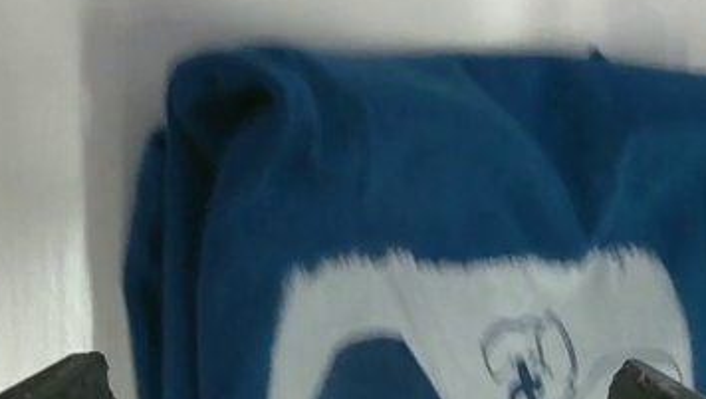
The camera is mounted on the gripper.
When the spot at pixel column 68, row 386 and the spot at pixel column 350, row 38 are compared by camera distance, the farther is the spot at pixel column 350, row 38.
The spot at pixel column 578, row 102 appears at a camera distance of 286 mm.
The z-distance from the camera to the spot at pixel column 213, row 38 is 226 mm.
Looking at the spot at pixel column 655, row 159 and the spot at pixel column 439, row 118, the one further back is the spot at pixel column 655, row 159.
As far as I can tell, the spot at pixel column 141, row 257 is 221 mm from the camera.
